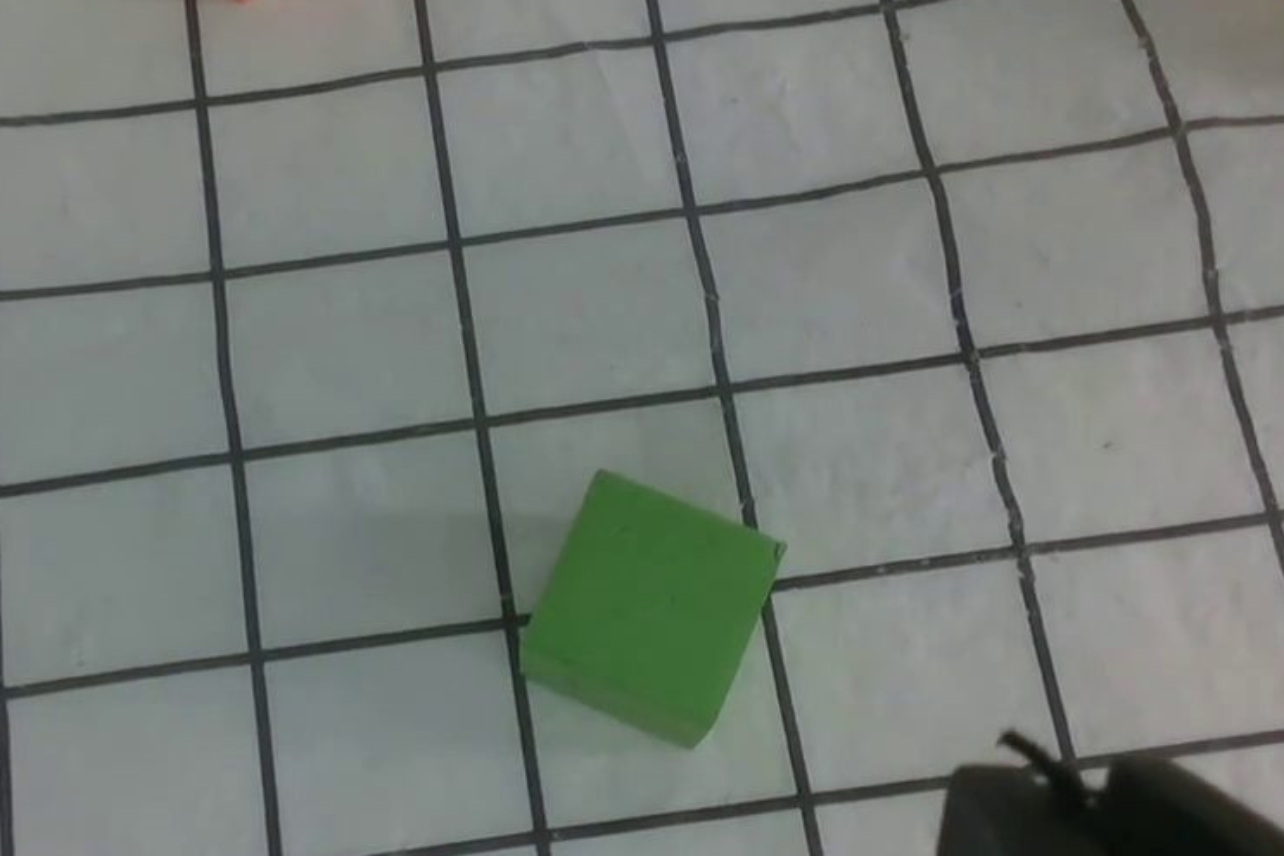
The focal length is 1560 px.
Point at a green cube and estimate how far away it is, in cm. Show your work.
Pixel: (662, 574)
Edge pixels: (556, 568), (745, 649)
Size in the image = sqrt((745 - 556)**2 + (649 - 568)**2) = 206 px
Physical size ~ 3.4 cm
Depth = focal length * physical size / size in the image = 1560 * 3.4 / 206 = 25.7 cm
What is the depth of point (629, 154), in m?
0.322
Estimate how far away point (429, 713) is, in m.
0.288
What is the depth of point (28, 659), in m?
0.291
